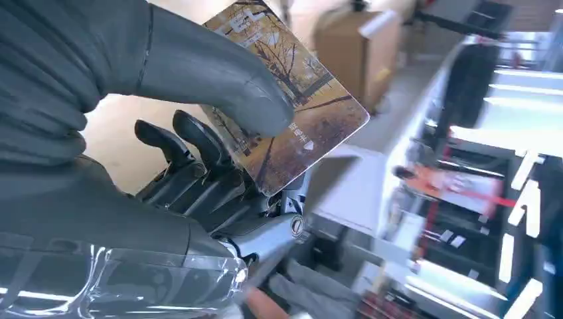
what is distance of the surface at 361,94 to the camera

About 24.8 in.

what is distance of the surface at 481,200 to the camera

About 23.9 in.

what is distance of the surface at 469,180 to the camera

About 24.2 in.

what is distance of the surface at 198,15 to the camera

About 14.2 in.

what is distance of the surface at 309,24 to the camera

About 22.3 in.

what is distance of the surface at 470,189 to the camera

About 24.1 in.

